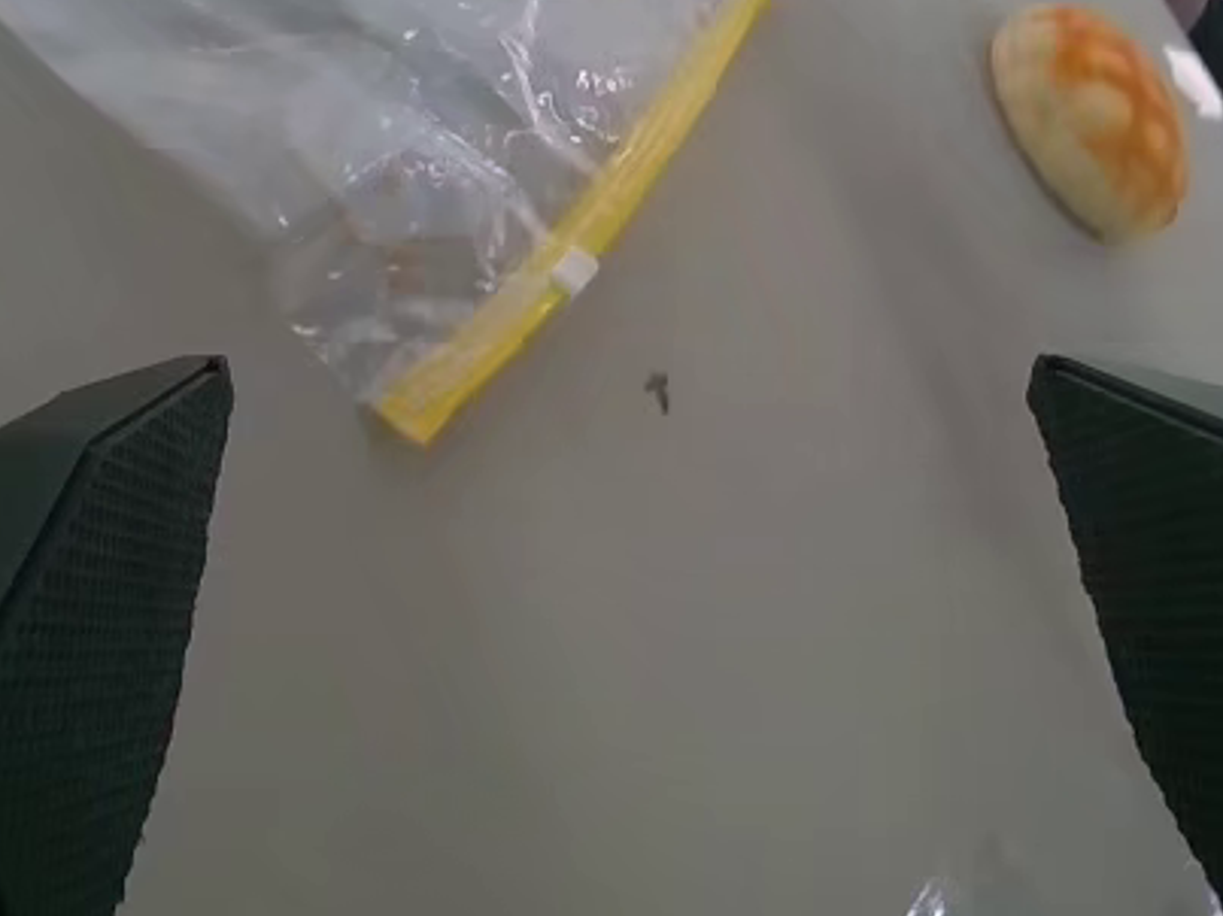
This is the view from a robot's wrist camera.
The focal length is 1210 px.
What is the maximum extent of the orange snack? 9.4cm.
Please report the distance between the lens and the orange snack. 41.7cm.
